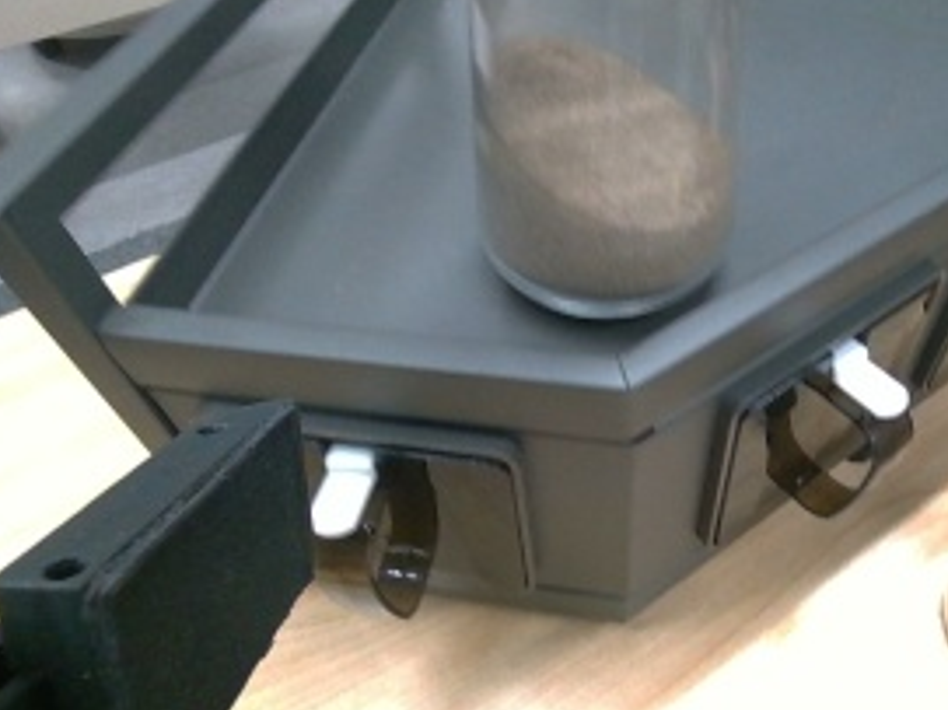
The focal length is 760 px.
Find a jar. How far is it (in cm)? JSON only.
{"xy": [599, 36], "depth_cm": 14.5}
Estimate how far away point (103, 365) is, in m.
0.17
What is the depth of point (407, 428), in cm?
17.5
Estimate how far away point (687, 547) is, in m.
0.23
